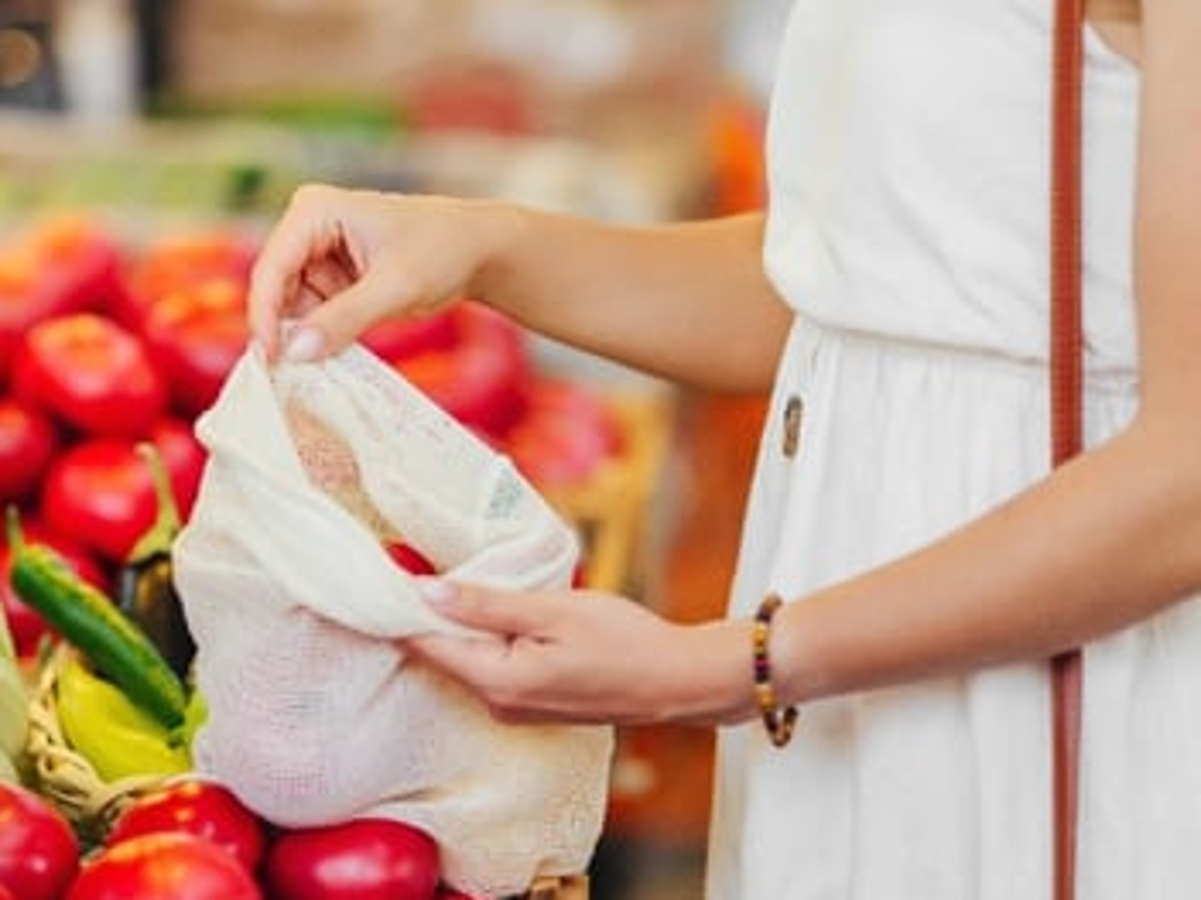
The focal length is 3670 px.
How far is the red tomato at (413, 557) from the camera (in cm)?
147.6
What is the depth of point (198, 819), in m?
1.466
